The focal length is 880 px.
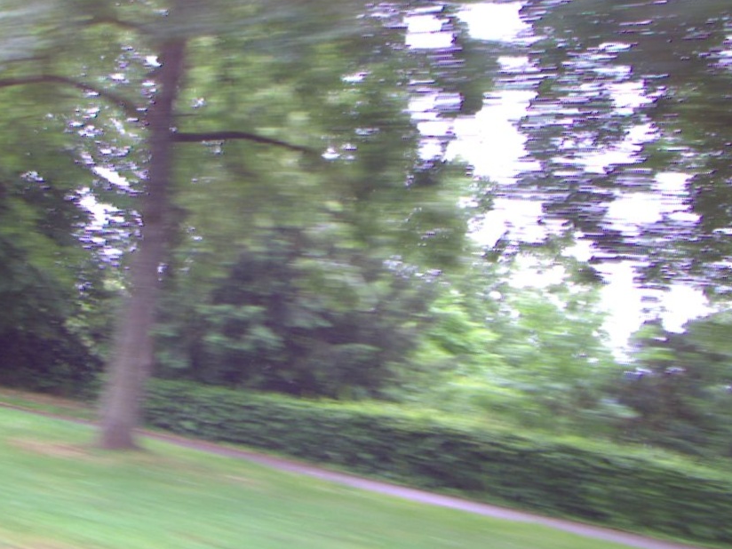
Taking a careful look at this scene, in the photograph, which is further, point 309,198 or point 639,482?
point 639,482

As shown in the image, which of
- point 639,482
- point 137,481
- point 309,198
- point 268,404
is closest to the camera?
point 137,481

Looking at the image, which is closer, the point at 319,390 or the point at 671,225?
the point at 671,225

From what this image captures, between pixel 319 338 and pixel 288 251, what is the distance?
6.35ft

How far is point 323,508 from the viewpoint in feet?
28.4

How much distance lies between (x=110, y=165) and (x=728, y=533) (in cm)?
1128

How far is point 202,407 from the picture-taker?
1811 centimetres

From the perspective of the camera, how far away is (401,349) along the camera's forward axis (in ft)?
64.4

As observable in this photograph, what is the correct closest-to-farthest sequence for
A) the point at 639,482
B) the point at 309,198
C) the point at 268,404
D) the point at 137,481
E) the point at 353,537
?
the point at 353,537
the point at 137,481
the point at 309,198
the point at 639,482
the point at 268,404

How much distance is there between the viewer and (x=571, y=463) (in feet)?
49.0

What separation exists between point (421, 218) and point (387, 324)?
665 cm

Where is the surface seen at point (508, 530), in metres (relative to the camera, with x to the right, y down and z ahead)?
(1.70, 2.97, 10.54)

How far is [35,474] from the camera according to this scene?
27.1 feet

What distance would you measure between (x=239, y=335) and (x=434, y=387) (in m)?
4.27

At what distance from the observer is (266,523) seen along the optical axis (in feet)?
23.0

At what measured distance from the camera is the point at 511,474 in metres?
15.4

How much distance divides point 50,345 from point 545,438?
18042 millimetres

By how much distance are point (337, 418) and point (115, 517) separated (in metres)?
10.3

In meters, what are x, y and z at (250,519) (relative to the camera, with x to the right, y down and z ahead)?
(-0.98, 2.02, 7.30)

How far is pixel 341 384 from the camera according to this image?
63.3 feet

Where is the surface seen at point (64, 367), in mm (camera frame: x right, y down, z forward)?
(-10193, 2976, 28543)

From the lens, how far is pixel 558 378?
16.8 metres
